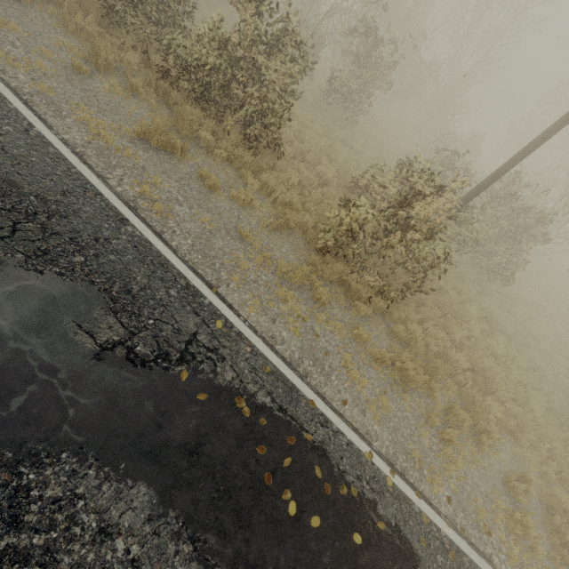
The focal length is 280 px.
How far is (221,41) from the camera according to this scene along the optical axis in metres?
6.79

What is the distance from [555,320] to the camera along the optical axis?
13.6 meters

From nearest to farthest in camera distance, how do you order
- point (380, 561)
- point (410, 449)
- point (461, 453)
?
point (380, 561), point (410, 449), point (461, 453)

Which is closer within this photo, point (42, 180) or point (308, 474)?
point (308, 474)

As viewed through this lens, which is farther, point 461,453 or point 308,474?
point 461,453

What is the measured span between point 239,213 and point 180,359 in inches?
156

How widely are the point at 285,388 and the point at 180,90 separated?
30.7 feet

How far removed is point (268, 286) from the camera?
6.06m

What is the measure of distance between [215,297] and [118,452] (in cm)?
259

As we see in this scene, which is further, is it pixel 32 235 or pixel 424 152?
pixel 424 152

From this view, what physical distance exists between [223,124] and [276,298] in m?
5.87

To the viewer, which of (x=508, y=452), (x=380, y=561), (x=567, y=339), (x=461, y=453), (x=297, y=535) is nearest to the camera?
(x=297, y=535)

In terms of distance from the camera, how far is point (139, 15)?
7.88 m

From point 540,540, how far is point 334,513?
4.97m

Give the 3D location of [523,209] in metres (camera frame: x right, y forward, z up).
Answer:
(9.30, 11.08, 2.93)

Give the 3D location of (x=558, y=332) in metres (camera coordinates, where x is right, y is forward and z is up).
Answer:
(12.66, 13.13, -2.24)

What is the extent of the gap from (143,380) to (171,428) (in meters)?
0.72

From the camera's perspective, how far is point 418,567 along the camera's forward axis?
421cm

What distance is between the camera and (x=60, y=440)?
3.01m

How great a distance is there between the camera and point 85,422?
3.19m

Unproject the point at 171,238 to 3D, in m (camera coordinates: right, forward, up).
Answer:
(-2.16, 5.43, 0.87)

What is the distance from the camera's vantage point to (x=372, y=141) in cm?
1528

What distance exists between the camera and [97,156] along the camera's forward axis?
5.64 metres
